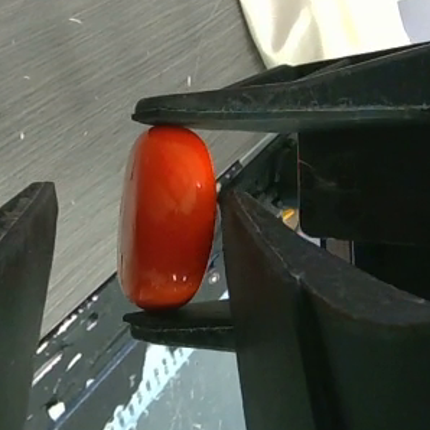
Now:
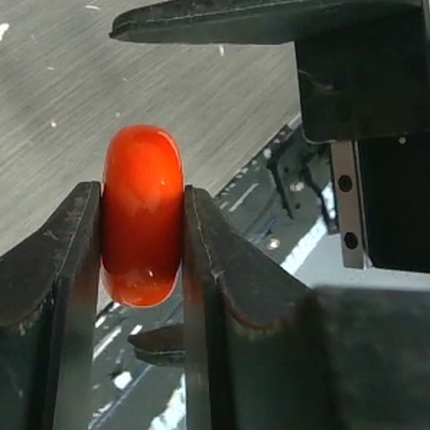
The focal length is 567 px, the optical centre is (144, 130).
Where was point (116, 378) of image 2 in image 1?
[50, 409]
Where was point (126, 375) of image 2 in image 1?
[60, 406]
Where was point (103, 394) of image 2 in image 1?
[36, 425]
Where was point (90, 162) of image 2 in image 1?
[54, 178]
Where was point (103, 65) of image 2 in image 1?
[78, 81]
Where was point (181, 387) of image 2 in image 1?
[112, 420]
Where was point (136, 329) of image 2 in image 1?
[76, 357]
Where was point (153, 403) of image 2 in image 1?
out of view
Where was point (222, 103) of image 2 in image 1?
hidden
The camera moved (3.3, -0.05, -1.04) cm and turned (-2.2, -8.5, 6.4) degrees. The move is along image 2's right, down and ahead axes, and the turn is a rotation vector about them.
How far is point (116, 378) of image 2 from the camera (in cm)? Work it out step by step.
In image 1: (50, 409)
Lens distortion: small
Corrected for the turn = (50, 409) rotated by (2.2, 8.5, -6.4) degrees = (165, 384)
Disparity in x = 165 - 116 = 49 px
Pixels from centre = 165 - 144 = 21 px
Depth = (focal length · move right - pixels from centre · move ahead) / disparity = (567 · 3.3 - 21 · (-1.04)) / 49 = (1871.1 - (-21.84)) / 49 = 1892.94 / 49 = 38.6 cm
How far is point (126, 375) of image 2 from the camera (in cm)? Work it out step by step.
In image 1: (60, 406)
Lens distortion: small
Corrected for the turn = (60, 406) rotated by (2.2, 8.5, -6.4) degrees = (175, 381)
Disparity in x = 175 - 126 = 49 px
Pixels from centre = 175 - 144 = 31 px
Depth = (focal length · move right - pixels from centre · move ahead) / disparity = (567 · 3.3 - 31 · (-1.04)) / 49 = (1871.1 - (-32.24)) / 49 = 1903.34 / 49 = 38.8 cm
